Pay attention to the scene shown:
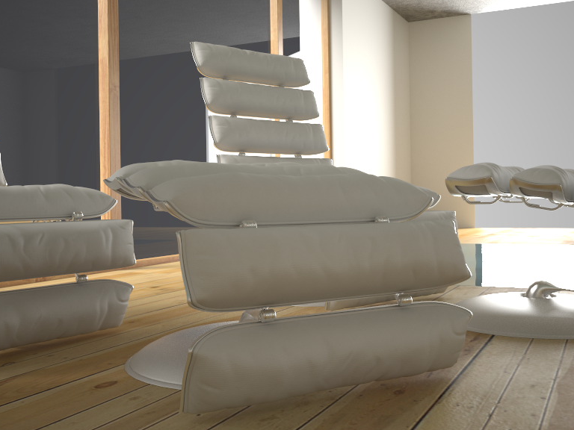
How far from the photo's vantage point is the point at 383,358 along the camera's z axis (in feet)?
3.76

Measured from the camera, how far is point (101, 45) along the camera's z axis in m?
3.39

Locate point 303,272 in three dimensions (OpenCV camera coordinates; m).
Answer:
(0.03, 0.09, 1.07)

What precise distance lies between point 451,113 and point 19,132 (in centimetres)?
562

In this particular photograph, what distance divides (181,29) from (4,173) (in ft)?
5.16

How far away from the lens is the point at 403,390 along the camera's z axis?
119 centimetres

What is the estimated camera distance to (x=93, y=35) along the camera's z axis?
333 cm

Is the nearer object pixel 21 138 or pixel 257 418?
pixel 257 418

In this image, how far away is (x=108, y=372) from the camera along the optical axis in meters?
1.37

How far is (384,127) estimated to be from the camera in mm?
6941

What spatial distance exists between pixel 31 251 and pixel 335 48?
4.82 metres

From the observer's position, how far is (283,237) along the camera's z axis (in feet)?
3.51

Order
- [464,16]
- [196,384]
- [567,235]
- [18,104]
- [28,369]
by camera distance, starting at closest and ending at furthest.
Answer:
[196,384] → [28,369] → [18,104] → [567,235] → [464,16]

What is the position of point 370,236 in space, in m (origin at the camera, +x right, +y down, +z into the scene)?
(0.15, 0.04, 1.15)

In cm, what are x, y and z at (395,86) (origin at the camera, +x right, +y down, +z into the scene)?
(121, -143, 730)

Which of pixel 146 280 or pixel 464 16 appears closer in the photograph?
pixel 146 280

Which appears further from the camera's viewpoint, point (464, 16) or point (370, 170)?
point (464, 16)

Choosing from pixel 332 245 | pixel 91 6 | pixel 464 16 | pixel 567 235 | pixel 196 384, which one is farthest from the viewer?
pixel 464 16

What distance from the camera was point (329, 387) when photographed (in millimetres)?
1125

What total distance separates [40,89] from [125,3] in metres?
0.80

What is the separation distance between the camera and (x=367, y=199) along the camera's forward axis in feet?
4.19

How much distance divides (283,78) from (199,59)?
1.32 feet

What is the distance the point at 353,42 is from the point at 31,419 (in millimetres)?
5515
